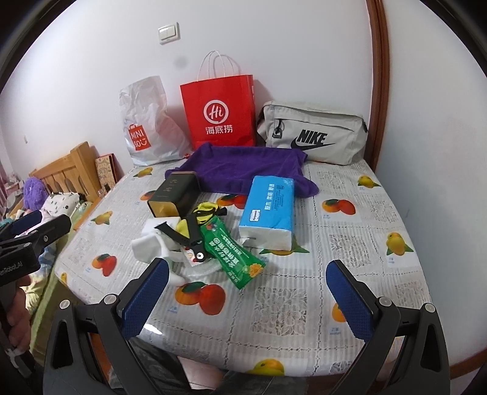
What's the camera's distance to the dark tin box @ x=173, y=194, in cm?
about 37.4 centimeters

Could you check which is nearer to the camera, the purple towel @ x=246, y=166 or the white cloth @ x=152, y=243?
the white cloth

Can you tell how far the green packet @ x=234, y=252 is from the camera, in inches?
about 11.0 inches

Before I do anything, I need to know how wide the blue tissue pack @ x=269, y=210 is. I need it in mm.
about 87 millimeters

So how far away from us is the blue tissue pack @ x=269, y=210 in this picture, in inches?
about 12.6 inches

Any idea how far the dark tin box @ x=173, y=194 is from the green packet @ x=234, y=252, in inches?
about 7.5 inches

